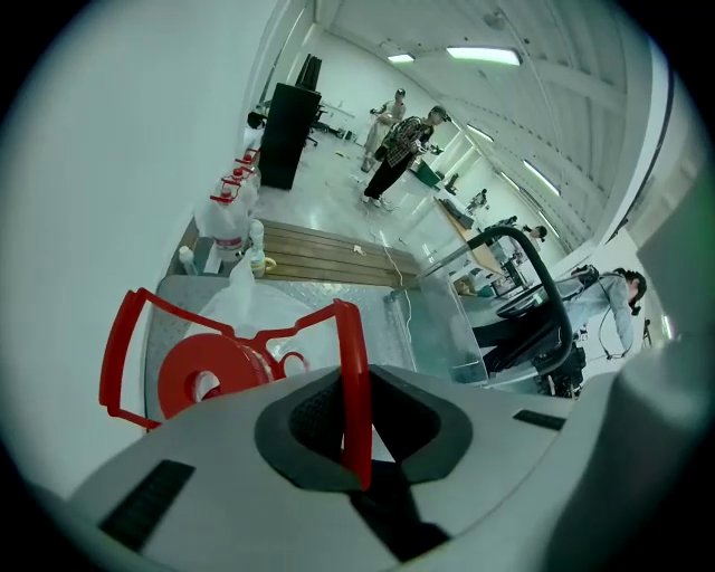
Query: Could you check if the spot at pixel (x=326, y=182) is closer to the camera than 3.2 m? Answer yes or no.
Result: yes
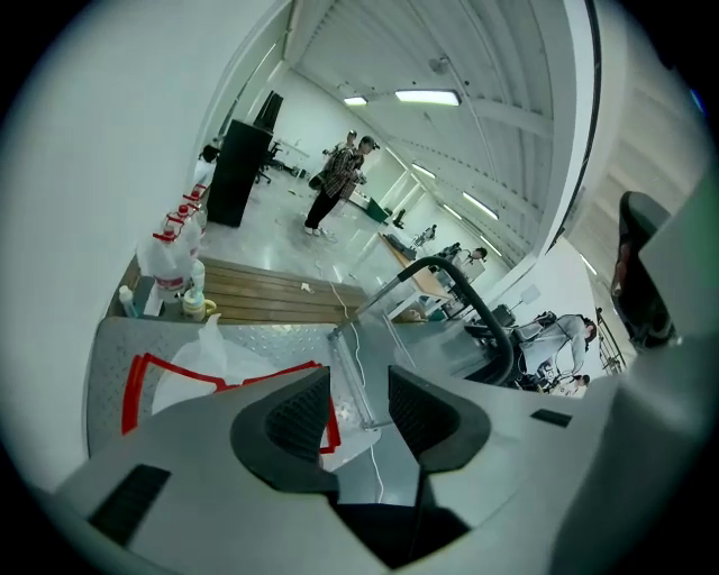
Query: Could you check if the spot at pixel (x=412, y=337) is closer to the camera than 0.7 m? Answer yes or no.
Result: no
